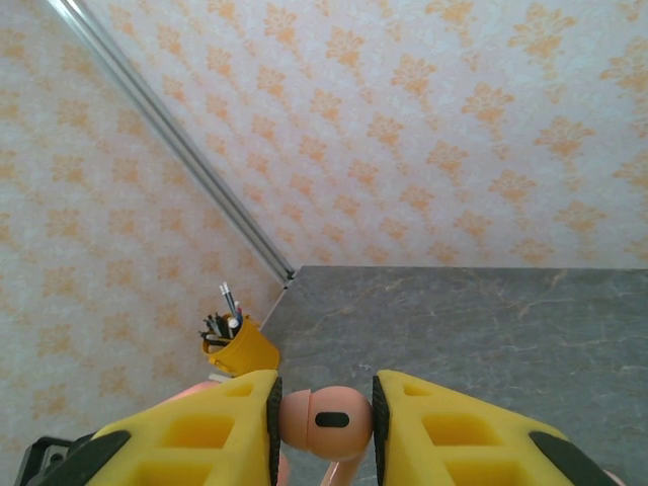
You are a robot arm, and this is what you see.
**Camera distance of the yellow pen cup at 238,349? (Unit: cm) Roughly is fine.**
68 cm

**Tell me how far into the scene pixel 75,322 sits, measured from the camera. (Unit: cm) Roughly is fine.**
66 cm

**What depth would a depth sensor at the camera report for pixel 267,100? (Unit: cm) Roughly is fine.**
63 cm

**Depth of pixel 395,270 from the viewer? (Unit: cm) Roughly is fine.**
77 cm

